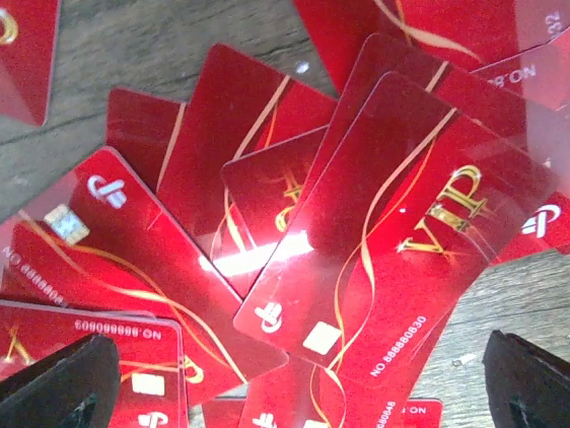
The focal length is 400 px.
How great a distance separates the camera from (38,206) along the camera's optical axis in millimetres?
113

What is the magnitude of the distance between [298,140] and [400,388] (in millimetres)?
92

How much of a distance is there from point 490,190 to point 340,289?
0.161 feet

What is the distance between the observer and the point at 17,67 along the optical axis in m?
0.099

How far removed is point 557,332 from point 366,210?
2.98 inches

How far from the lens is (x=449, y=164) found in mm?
99

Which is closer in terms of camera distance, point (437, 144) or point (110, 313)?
point (437, 144)

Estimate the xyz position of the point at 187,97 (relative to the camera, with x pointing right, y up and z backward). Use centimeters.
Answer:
(-2.4, 2.9, -9.9)

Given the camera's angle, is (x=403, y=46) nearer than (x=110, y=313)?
Yes

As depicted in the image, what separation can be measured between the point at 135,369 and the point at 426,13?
13.4cm

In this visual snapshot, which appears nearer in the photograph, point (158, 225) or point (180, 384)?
point (158, 225)

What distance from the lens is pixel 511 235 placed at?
106 millimetres

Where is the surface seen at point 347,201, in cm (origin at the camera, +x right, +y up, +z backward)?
(1.7, 0.3, -10.5)

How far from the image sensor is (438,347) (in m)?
0.125

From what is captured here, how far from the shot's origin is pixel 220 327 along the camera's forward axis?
124mm

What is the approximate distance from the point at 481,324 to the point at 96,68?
0.131m

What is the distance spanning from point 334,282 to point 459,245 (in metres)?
0.037

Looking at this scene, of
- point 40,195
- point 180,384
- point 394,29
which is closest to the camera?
point 394,29

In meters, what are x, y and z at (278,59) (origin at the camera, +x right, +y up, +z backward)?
(-0.002, 0.037, -0.094)

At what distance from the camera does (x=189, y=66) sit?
9.6 cm

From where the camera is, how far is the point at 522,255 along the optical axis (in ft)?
0.356

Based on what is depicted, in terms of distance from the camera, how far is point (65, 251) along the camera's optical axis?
0.117 m

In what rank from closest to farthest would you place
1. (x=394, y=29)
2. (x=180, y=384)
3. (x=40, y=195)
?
(x=394, y=29)
(x=40, y=195)
(x=180, y=384)
